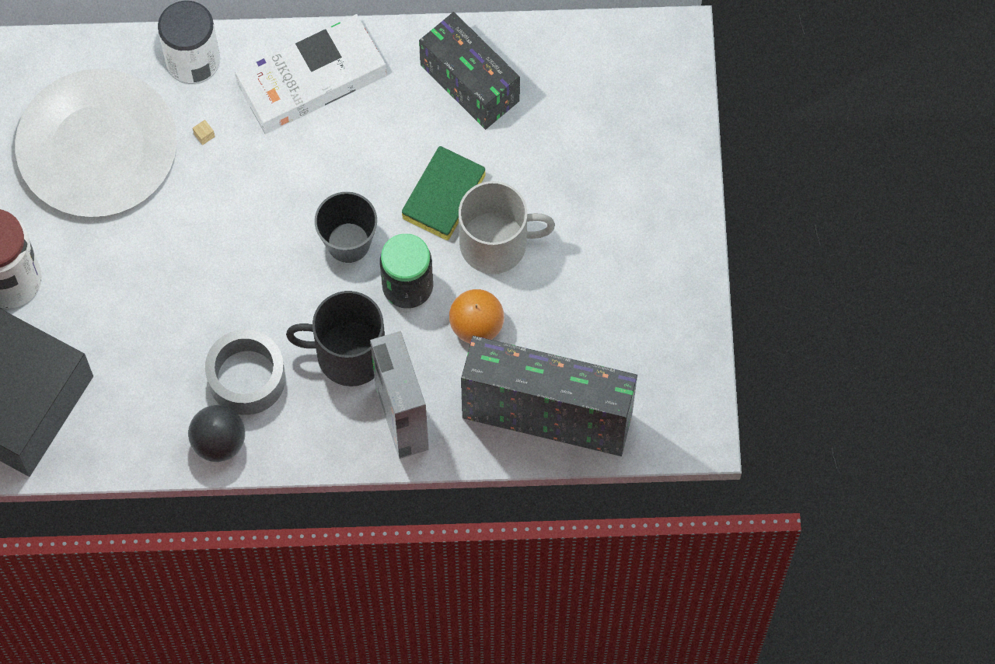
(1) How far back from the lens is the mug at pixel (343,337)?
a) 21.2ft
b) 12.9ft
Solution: b)
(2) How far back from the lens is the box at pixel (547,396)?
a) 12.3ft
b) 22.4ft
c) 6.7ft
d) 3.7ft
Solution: a)
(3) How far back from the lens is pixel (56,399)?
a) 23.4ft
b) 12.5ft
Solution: b)
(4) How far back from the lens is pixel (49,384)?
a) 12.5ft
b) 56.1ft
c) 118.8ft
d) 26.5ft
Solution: a)
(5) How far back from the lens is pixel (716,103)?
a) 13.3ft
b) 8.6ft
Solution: a)
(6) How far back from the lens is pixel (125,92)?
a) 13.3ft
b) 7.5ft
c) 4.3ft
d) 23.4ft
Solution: a)
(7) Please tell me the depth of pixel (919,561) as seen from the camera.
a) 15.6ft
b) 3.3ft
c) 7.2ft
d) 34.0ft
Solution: a)
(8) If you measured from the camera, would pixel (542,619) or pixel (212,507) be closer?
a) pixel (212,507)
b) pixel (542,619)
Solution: b)
